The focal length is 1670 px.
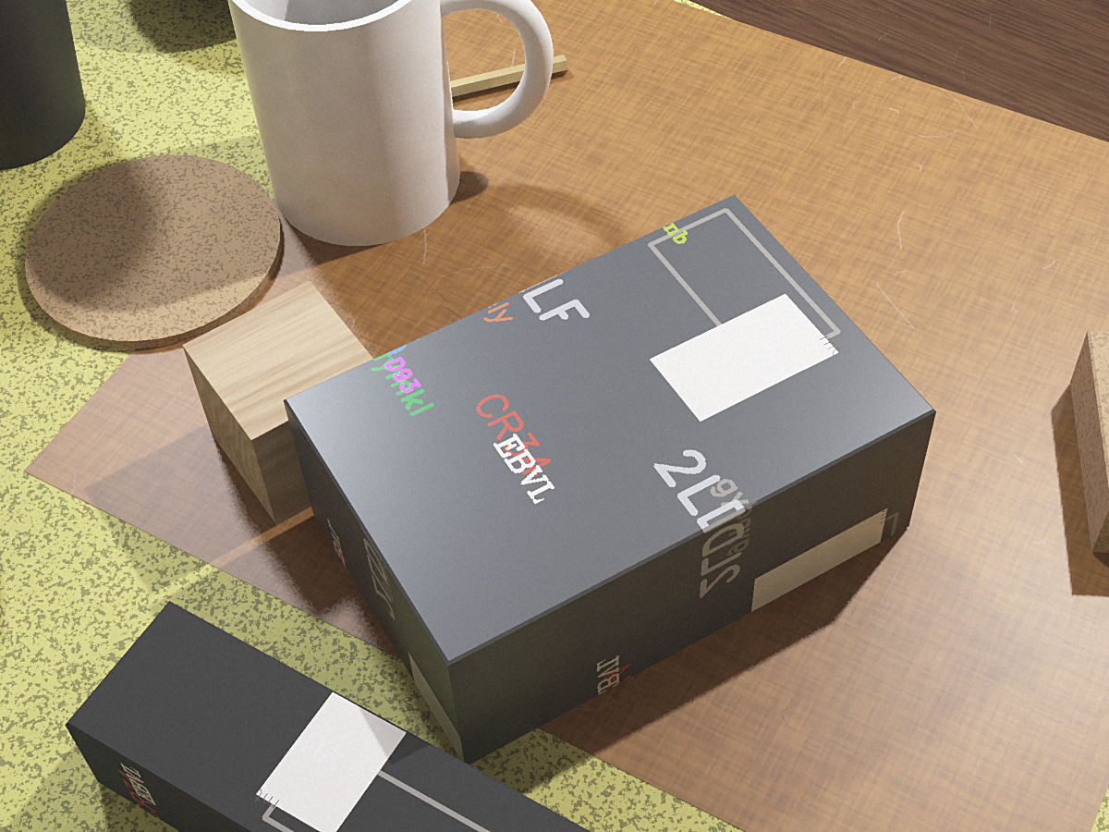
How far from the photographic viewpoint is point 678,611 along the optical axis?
1.559ft

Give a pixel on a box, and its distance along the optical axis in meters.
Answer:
[607,469], 0.462 meters

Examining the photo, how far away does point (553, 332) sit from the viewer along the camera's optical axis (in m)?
0.493

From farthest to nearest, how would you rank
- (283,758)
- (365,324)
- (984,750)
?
(365,324) → (984,750) → (283,758)

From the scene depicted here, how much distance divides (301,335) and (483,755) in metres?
0.141

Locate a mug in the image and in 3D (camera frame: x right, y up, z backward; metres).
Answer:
(371, 108), at (-0.061, 0.101, -0.551)

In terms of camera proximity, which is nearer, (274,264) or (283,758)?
(283,758)

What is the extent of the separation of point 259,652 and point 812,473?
0.524ft

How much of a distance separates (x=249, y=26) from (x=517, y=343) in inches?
5.55

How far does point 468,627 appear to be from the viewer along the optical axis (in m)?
0.433

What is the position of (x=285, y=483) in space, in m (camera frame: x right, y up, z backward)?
(-0.083, -0.021, -0.515)

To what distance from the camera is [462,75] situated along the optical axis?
0.654 m

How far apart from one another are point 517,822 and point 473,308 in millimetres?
210

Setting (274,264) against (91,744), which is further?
(274,264)

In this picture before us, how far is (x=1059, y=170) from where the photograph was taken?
61.1 cm

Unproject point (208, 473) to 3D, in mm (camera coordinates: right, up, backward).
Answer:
(-112, -19, -541)

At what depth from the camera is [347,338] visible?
1.687ft

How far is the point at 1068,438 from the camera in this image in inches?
21.14

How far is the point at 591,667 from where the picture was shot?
471mm
